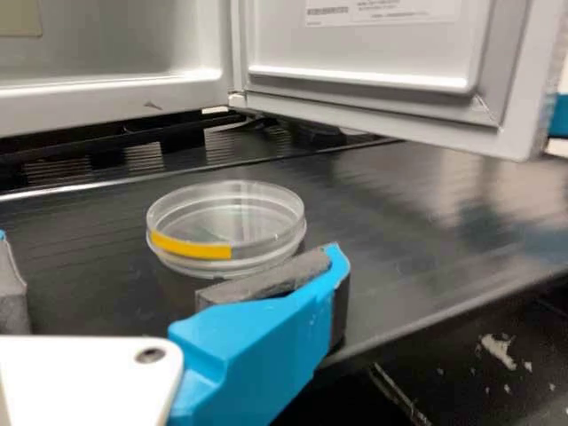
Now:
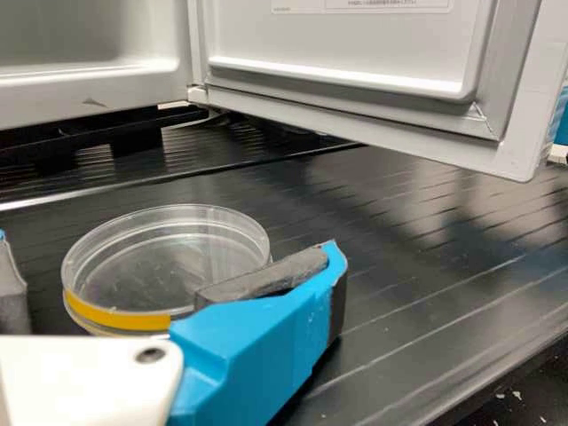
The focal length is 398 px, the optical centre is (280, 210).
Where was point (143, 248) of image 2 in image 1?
[195, 213]
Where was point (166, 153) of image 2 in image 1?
[207, 150]
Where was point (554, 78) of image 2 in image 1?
[542, 71]
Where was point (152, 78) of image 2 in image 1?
[198, 85]
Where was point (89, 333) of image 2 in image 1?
[156, 268]
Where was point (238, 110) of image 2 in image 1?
[272, 112]
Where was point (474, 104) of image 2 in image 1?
[476, 96]
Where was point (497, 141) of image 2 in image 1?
[497, 127]
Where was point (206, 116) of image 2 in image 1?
[244, 120]
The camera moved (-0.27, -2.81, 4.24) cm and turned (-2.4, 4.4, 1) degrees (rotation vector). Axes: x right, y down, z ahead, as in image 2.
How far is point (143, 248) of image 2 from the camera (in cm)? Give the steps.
Match in image 1: (195, 213)
Lens distortion: small
Without the rotation = (195, 213) rotated by (2.4, -4.4, -1) degrees = (162, 198)
Shift in y = 198 - 248 = -50 px
Pixels from centre = 198 - 210 = -12 px
Depth = (focal length × move down - pixels from centre × move ahead) / shift = (398 × (-2.81) - (-12) × 4.24) / (-50) = (-1118.38 - (-50.88)) / (-50) = -1067.5 / (-50) = 21.4 cm
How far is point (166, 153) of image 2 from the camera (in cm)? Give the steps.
Match in image 1: (207, 150)
Lens distortion: small
Without the rotation = (207, 150) rotated by (2.4, -4.4, -1) degrees = (173, 133)
Shift in y = 133 - 153 = -20 px
Pixels from centre = 133 - 210 = -77 px
Depth = (focal length × move down - pixels from centre × move ahead) / shift = (398 × (-2.81) - (-77) × 4.24) / (-20) = (-1118.38 - (-326.48)) / (-20) = -791.9 / (-20) = 39.6 cm
